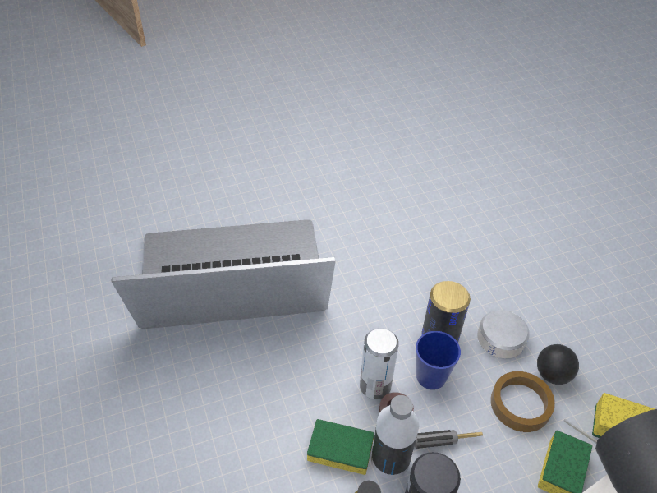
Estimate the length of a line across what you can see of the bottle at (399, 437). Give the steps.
True span ≈ 5.6 cm
Endpoints: (375, 433), (415, 440)
Span in pixels = √((415 - 375)² + (440 - 433)²) = 41 px
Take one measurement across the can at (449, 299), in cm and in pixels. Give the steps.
True span ≈ 8.5 cm
Endpoints: (442, 331), (453, 282)
Span in pixels = √((453 - 442)² + (331 - 282)²) = 50 px
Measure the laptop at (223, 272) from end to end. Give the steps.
True span ≈ 33.3 cm
Endpoints: (113, 284), (334, 262)
Span in pixels = √((334 - 113)² + (284 - 262)²) = 222 px
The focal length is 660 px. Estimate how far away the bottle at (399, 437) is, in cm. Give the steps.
Depth = focal length × true span / span in pixels = 660 × 5.6 / 41 = 90.1 cm
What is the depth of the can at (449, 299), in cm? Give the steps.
Depth = focal length × true span / span in pixels = 660 × 8.5 / 50 = 112.2 cm
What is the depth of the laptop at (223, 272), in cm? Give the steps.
Depth = focal length × true span / span in pixels = 660 × 33.3 / 222 = 99.0 cm
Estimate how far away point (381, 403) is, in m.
1.065
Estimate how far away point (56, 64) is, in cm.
173.4
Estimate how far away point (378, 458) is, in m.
0.976
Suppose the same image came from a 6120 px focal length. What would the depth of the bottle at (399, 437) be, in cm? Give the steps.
Depth = focal length × true span / span in pixels = 6120 × 5.6 / 41 = 835.9 cm
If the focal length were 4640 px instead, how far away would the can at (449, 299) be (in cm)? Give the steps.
Depth = focal length × true span / span in pixels = 4640 × 8.5 / 50 = 788.8 cm
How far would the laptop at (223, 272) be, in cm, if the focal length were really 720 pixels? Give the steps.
Depth = focal length × true span / span in pixels = 720 × 33.3 / 222 = 108.0 cm
